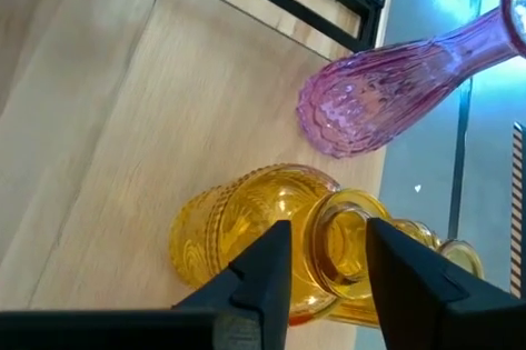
Question: Suppose the pink faceted vase @ (376, 89) and the amber vase @ (290, 192) were shifted, keeping their distances from the camera, so it looked straight through both. Which would be in front, the amber vase @ (290, 192) or the pink faceted vase @ (376, 89)?
Answer: The amber vase.

Question: Suppose the pink faceted vase @ (376, 89) is to be moved into the amber vase @ (290, 192)'s column of the photo. Is the needed shift toward the left?
Answer: Yes.

Question: If the amber vase @ (290, 192) is to end up where the pink faceted vase @ (376, 89) is now, must it go left or right in the camera view?
Answer: Right.

